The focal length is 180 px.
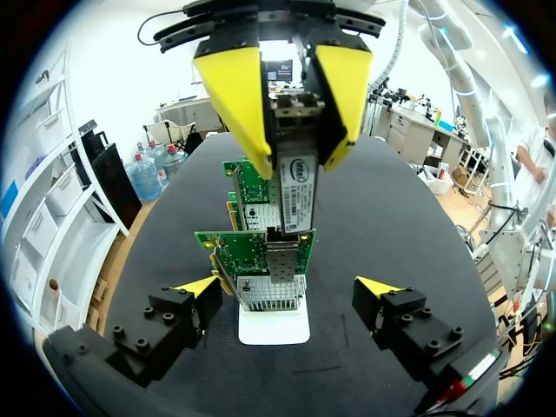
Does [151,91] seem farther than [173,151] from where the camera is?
Yes

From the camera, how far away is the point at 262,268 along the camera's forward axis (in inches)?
4.66

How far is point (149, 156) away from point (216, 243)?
6.158ft

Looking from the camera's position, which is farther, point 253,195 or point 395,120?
point 395,120

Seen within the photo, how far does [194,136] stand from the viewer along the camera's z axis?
1.831 meters

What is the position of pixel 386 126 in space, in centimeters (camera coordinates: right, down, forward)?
(119.7, -103.6, 178.7)

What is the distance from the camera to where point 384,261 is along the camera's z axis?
9.76 inches

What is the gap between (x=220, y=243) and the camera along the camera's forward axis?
0.319 ft

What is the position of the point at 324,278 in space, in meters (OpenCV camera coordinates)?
(0.051, 0.088, 0.230)

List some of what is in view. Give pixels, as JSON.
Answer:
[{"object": "optical module", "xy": [294, 178]}]

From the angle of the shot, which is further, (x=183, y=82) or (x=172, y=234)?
(x=183, y=82)

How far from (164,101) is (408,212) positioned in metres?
3.079

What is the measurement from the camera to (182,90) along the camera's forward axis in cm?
184.7

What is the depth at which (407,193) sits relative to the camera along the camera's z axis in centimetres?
37.9

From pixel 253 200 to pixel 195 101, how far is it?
2452mm

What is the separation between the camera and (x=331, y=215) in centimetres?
31.8

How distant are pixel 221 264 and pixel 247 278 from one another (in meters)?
0.025

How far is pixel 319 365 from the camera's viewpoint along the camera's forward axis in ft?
0.481
